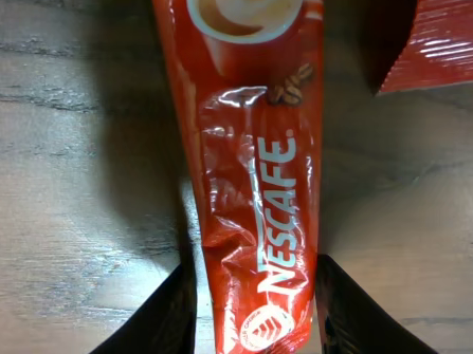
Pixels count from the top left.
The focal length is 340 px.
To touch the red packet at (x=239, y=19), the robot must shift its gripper 1 millimetre to the left, 69 millimetres up and 11 millimetres back.
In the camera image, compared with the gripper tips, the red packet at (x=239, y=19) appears higher.
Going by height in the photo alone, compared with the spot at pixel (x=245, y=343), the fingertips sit higher.
